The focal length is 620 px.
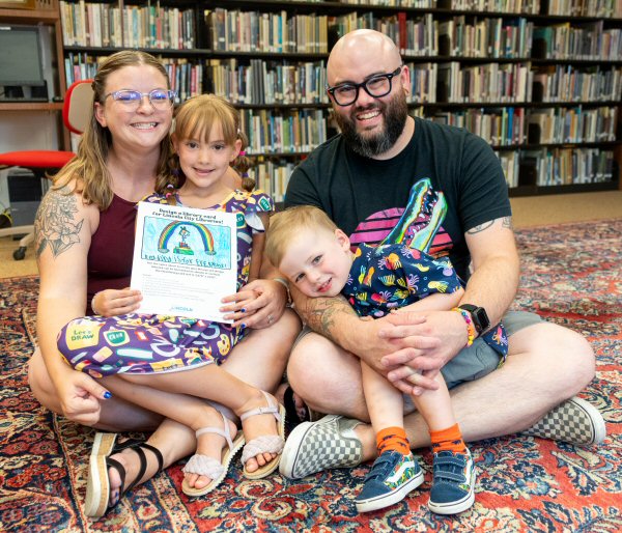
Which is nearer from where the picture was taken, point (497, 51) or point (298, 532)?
point (298, 532)

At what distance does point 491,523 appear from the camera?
1188 millimetres

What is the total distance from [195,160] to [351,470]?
856 mm

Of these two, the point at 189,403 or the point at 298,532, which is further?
the point at 189,403

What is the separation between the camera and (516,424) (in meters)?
1.45

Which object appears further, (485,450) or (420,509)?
(485,450)

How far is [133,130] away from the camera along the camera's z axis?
1.56 m

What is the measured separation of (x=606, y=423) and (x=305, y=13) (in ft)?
15.0

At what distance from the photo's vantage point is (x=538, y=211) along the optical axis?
5.33 meters

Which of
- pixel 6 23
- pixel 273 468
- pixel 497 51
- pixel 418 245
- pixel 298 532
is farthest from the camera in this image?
pixel 497 51

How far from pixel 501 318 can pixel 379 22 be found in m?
4.46

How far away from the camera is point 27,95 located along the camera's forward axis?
424 cm

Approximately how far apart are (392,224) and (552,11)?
5469 millimetres

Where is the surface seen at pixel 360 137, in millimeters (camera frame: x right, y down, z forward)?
(135, -354, 1694)

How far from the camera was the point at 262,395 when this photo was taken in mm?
1534

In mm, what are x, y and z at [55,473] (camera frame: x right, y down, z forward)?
(-584, 473, 1410)

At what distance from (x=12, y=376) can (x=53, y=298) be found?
27.4 inches

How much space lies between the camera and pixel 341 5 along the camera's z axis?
516 centimetres

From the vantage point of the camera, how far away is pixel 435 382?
4.28ft

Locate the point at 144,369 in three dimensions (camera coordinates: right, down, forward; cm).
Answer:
(-36, 22, 133)

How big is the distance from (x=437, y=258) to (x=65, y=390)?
936mm

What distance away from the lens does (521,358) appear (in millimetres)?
1458

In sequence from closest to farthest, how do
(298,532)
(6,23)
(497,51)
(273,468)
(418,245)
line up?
(298,532) → (273,468) → (418,245) → (6,23) → (497,51)
